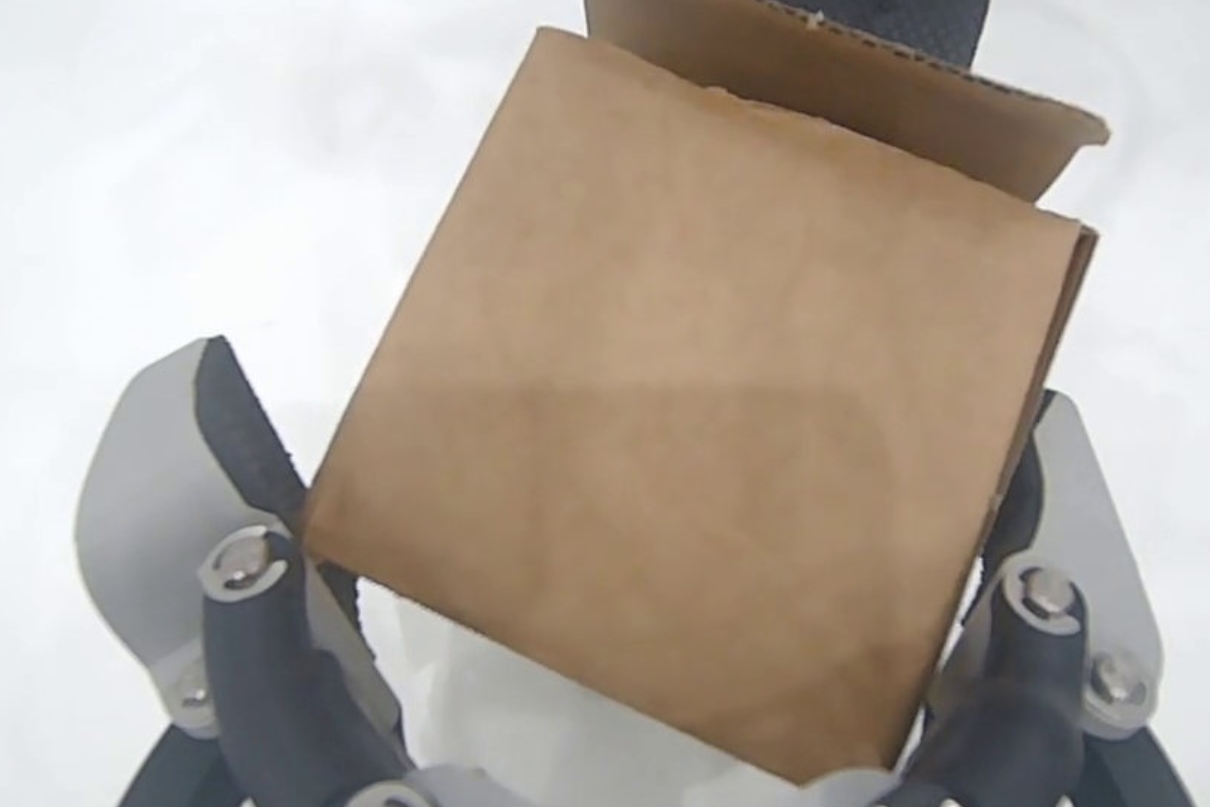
Q1. What's the actual width across the carton?
A1. 8.3cm.

